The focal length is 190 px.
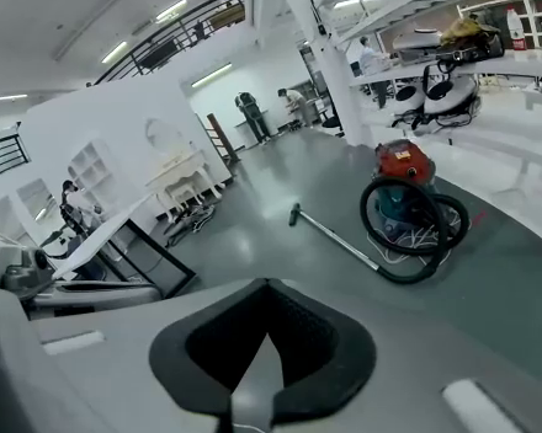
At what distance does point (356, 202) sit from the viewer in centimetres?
130.8

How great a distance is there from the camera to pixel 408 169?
2.272ft

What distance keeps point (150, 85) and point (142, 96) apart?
0.221m

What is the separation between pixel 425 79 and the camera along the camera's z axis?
2.292 feet

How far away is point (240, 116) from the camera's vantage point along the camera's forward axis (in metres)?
4.427

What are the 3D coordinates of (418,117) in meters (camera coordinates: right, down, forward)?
(1.071, -0.670, 1.006)

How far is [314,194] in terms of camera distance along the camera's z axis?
5.396ft

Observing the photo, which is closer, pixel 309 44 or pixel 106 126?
pixel 309 44

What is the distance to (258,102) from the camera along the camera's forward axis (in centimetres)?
436.9

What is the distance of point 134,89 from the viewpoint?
6.742 ft

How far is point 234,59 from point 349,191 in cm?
483.4

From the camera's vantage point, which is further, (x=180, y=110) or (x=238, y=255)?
(x=180, y=110)

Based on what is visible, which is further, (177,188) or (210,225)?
(177,188)

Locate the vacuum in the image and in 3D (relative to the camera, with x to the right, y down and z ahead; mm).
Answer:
(403, 167), at (590, -197, 704)

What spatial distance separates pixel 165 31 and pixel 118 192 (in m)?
3.798

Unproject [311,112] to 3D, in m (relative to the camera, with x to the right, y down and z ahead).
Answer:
(1.039, -2.622, 4.193)

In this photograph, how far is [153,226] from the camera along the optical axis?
302.8 centimetres

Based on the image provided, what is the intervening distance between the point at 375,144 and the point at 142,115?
3350 mm
